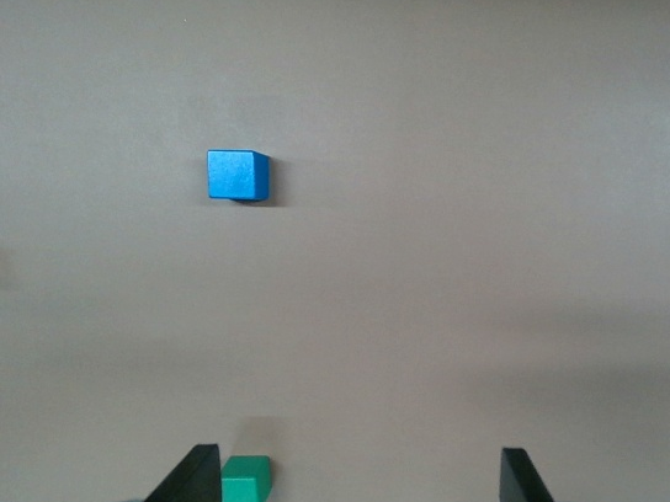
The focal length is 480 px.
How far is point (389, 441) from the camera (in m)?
0.585
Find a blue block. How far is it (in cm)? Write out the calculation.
Location: (237, 170)
Edge pixels: (208, 175), (269, 175)
Size in pixels = 269 − 208 = 61 px
Real size ≈ 6.2 cm
Depth = focal length × real size ÷ size in pixels = 480 × 6.2 ÷ 61 = 48.8 cm
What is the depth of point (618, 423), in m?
0.573
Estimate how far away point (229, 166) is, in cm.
47.8
